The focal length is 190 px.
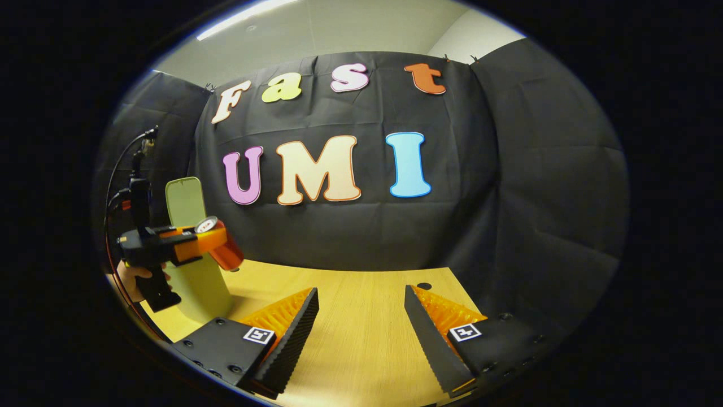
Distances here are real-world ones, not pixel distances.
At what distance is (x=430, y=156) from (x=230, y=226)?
3.612 feet

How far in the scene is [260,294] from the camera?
50.7 cm

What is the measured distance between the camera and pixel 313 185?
29.51 inches

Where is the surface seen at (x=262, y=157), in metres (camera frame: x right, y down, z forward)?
(-0.491, -0.280, 0.753)

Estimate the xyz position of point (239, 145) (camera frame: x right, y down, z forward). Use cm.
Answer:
(-66.7, -38.7, 75.4)

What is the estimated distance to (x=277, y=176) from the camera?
2.481 ft

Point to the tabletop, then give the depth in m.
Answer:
(361, 294), 0.565 m

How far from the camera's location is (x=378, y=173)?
73.2 cm

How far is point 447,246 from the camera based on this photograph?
745 millimetres

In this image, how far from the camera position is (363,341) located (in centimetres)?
32.8

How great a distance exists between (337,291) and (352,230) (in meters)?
0.294

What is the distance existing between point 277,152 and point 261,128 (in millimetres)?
208

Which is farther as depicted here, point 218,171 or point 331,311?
point 218,171

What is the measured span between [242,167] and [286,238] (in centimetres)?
48.4

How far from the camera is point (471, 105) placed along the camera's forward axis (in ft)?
2.092

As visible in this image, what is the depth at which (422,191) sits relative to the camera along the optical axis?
2.340 feet

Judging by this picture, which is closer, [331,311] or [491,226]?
[331,311]
